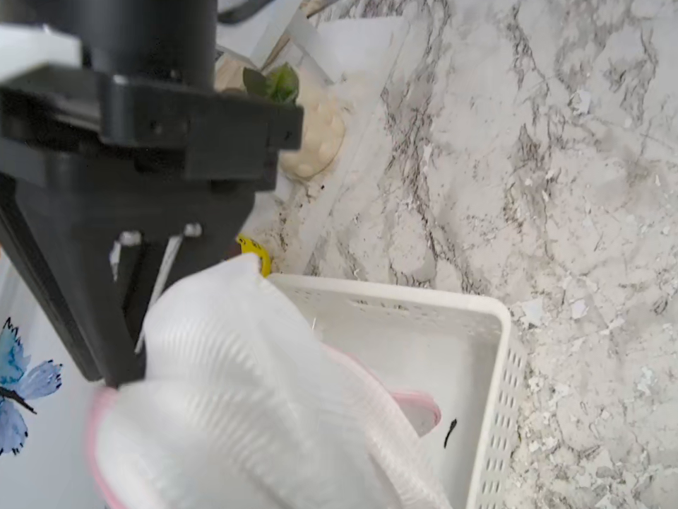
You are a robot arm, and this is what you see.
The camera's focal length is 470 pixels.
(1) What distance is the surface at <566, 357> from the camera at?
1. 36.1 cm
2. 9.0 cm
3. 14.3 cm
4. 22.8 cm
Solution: 1
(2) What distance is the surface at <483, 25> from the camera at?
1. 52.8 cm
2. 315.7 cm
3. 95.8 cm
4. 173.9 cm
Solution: 1
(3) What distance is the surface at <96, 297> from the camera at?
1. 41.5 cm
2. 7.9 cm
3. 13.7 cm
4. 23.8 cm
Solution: 3
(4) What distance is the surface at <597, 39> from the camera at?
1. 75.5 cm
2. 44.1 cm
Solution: 2
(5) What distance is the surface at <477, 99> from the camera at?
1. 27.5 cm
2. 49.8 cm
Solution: 2
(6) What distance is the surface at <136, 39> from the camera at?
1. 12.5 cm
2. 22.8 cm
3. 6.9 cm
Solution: 1
